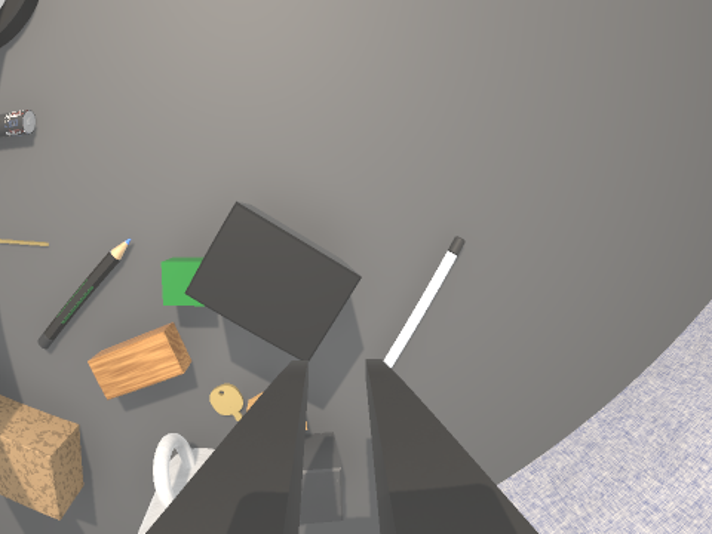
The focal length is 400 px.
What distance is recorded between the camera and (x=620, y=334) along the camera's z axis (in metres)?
0.318

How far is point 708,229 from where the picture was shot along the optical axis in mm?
328

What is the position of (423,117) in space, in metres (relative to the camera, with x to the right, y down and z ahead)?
(0.047, -0.102, 0.262)

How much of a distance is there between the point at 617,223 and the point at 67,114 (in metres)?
0.444

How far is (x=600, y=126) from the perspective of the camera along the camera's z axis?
0.287 metres

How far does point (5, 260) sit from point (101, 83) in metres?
0.152

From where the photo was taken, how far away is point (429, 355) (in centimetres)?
28.6

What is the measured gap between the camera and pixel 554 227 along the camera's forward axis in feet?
0.951

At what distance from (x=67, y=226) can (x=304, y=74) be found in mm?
195

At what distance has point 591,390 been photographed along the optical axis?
32.0 centimetres

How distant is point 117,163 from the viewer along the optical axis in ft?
0.762

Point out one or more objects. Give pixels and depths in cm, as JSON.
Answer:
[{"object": "pencil", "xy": [424, 300], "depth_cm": 27.1}, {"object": "cube", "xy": [178, 279], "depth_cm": 22.4}, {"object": "block", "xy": [140, 362], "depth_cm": 22.7}, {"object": "key", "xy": [227, 401], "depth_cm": 26.2}]

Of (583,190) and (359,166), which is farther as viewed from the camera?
(583,190)

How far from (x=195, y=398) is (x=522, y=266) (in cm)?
26.0

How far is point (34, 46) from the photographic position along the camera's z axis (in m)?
0.205

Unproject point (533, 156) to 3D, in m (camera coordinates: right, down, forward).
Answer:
(0.135, -0.083, 0.280)

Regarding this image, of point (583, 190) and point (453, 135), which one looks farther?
point (583, 190)

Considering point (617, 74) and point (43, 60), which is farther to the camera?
point (617, 74)
